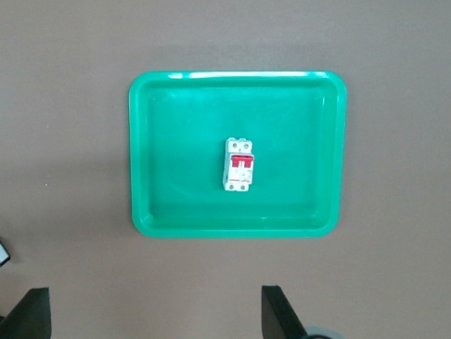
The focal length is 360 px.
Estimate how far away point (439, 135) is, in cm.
57.4
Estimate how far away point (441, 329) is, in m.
0.628
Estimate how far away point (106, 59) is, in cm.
56.7
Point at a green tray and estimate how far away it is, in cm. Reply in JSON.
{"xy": [160, 216], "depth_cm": 60.5}
